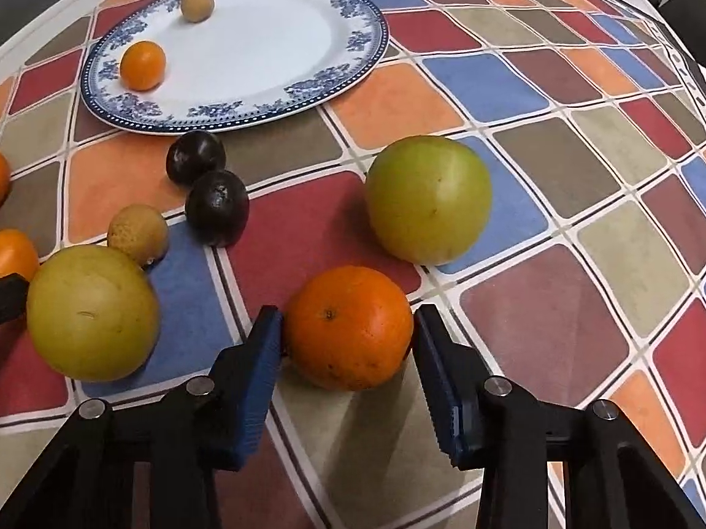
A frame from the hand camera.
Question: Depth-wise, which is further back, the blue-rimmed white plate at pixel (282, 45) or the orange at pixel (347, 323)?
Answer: blue-rimmed white plate

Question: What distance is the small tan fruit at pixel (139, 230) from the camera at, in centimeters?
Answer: 13

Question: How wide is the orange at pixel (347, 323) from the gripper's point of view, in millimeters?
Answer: 39

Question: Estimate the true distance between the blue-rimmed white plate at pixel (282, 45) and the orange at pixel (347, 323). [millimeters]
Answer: 203

